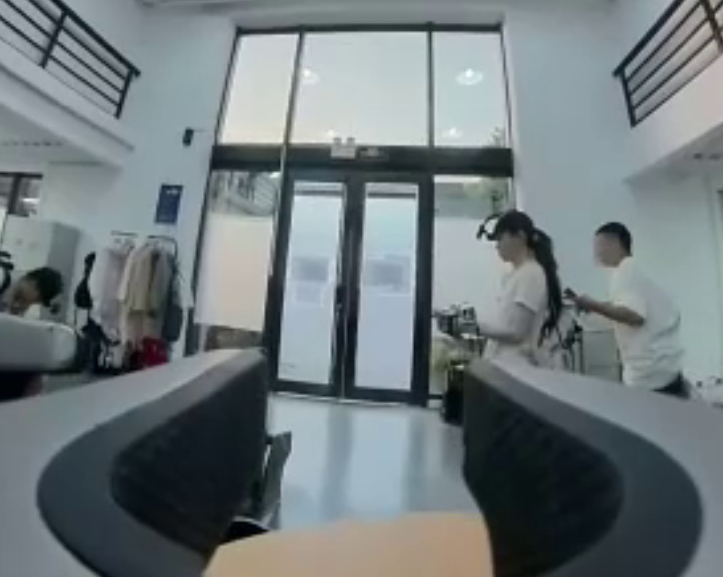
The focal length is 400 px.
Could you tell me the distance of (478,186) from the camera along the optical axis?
152.85 inches

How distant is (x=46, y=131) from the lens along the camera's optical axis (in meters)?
3.045

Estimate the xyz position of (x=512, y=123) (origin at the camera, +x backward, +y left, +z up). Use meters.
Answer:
(-3.676, -1.567, 1.626)

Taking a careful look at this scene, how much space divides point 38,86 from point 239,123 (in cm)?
210.0

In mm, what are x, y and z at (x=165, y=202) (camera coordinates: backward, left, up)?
(-3963, 2091, 826)

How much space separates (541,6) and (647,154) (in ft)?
7.025

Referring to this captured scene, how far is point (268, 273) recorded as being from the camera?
406.5 cm

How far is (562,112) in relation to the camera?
3.512 m

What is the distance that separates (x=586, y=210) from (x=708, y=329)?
174.9 cm

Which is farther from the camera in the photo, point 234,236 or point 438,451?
point 234,236

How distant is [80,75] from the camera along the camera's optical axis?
3.221m

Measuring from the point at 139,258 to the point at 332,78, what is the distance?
2.779 m

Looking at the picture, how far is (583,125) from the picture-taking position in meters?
3.478

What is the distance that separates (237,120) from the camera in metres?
4.096

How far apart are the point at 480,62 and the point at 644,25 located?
1.806 meters

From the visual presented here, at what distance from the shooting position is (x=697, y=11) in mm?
2030

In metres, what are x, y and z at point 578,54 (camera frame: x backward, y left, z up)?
(-3.450, -2.390, 2.385)

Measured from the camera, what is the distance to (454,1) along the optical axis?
3.509m

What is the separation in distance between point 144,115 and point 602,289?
5.199 m
